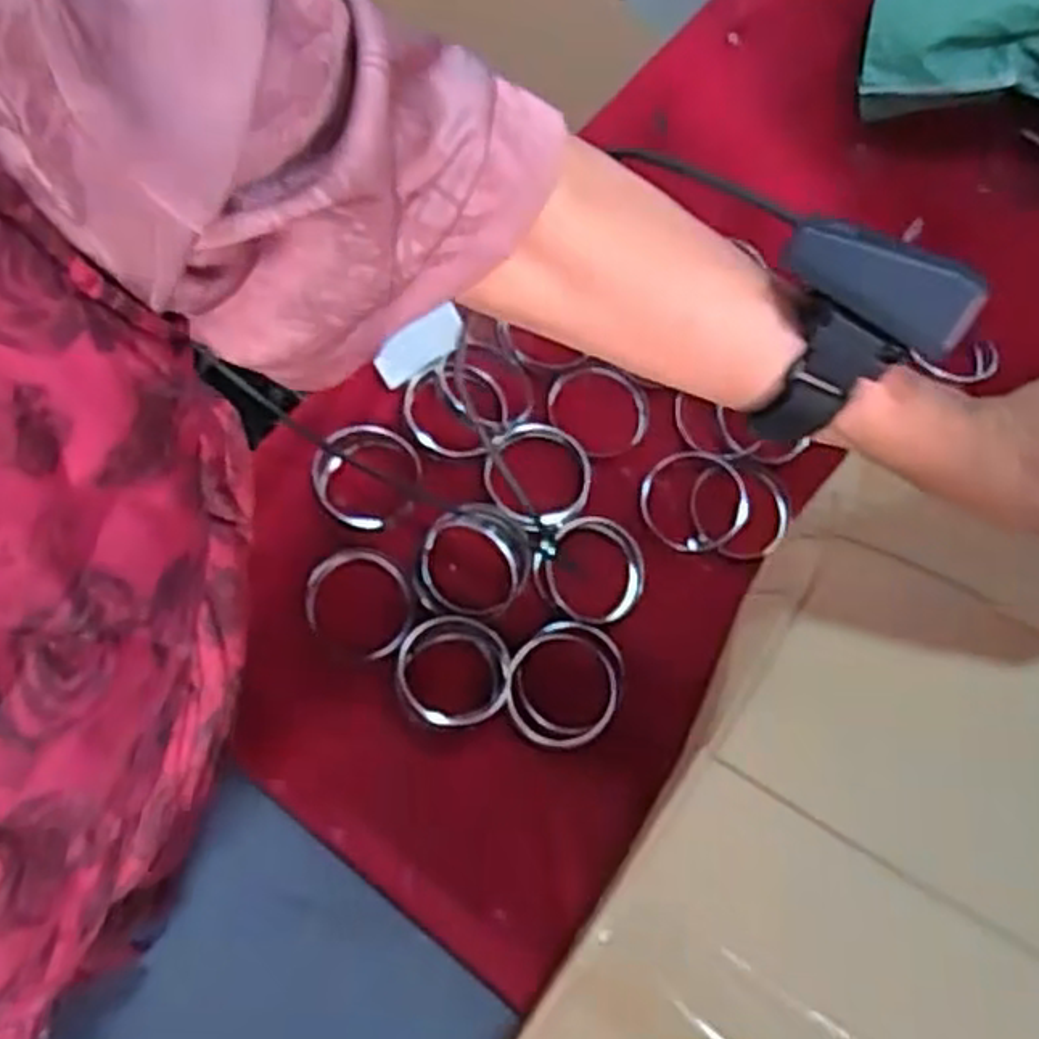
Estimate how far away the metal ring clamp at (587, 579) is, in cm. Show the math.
Opposite edges: (590, 515), (590, 625)
Physical span ≈ 7.4 cm
Span in pixels = 625 - 515 = 110 px
Focal length ≈ 1050 px
Distance from the camera = focal length * physical span / span in pixels = 1050 * 7.4 / 110 = 70.6 cm
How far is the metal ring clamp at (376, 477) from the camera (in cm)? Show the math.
Opposite edges: (311, 472), (422, 472)
Physical span ≈ 7.5 cm
Span in pixels = 422 - 311 = 111 px
Distance from the camera = focal length * physical span / span in pixels = 1050 * 7.5 / 111 = 70.9 cm
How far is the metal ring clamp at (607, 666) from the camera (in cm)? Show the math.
Opposite edges: (563, 620), (563, 751)
Physical span ≈ 8.5 cm
Span in pixels = 751 - 620 = 131 px
Distance from the camera = focal length * physical span / span in pixels = 1050 * 8.5 / 131 = 68.1 cm
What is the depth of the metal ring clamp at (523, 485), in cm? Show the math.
Opposite edges: (483, 475), (593, 475)
Physical span ≈ 7.5 cm
Span in pixels = 593 - 483 = 110 px
Distance from the camera = focal length * physical span / span in pixels = 1050 * 7.5 / 110 = 71.6 cm
